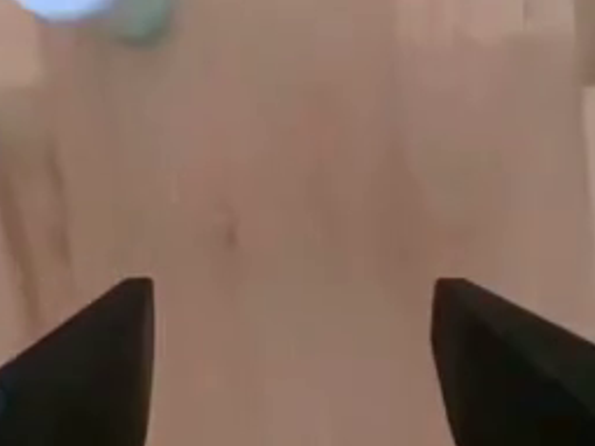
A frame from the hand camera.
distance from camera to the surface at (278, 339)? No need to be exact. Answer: ~0.20 m
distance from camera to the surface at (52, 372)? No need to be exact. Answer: ~0.07 m
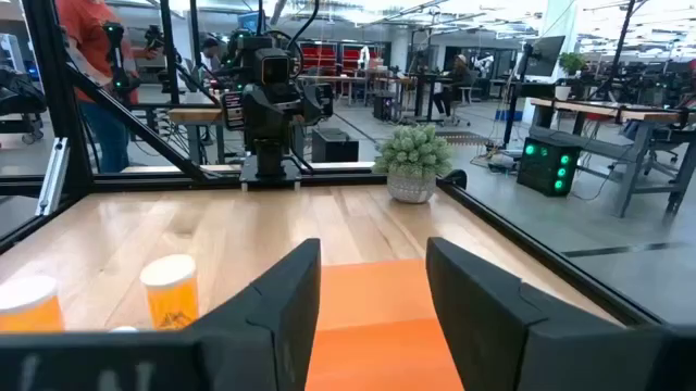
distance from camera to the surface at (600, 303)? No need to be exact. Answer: ~0.41 m
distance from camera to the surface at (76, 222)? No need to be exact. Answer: ~0.53 m
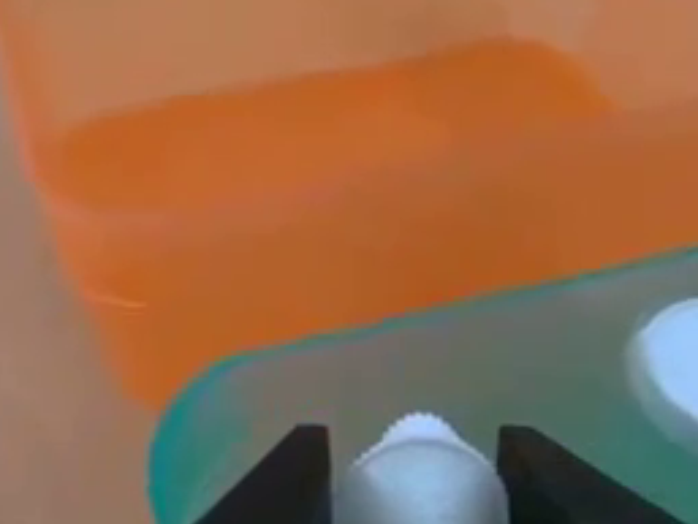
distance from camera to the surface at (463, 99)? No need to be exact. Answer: ~0.28 m
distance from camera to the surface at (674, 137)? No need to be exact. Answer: ~0.19 m
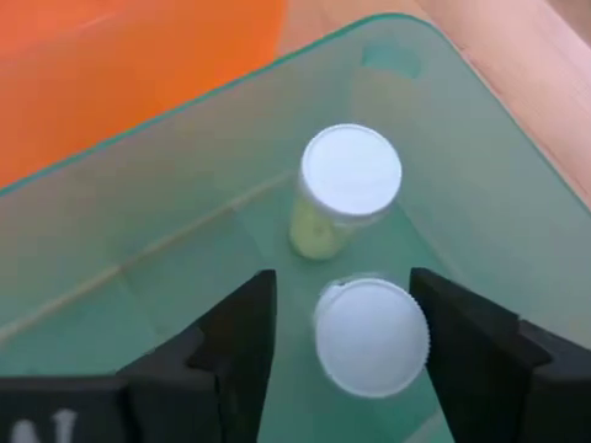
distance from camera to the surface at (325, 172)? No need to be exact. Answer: ~0.10 m
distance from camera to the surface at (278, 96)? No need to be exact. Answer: ~0.18 m
